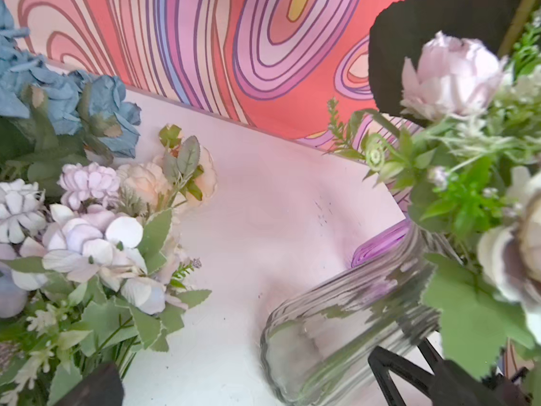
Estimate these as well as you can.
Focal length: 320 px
Tapping the vase at pixel <364, 311> on its left side as the camera sees it: will that move the vase at pixel <364, 311> away from the stem at pixel <511, 34>? Answer: no
Which direction, left or right, should a viewer glance to move from the stem at pixel <511, 34> over to the vase at pixel <364, 311> in this picture? Answer: left
Should the photographer's focus distance for the vase at pixel <364, 311> be set farther or nearer compared with that for the stem at pixel <511, 34>? Answer: farther
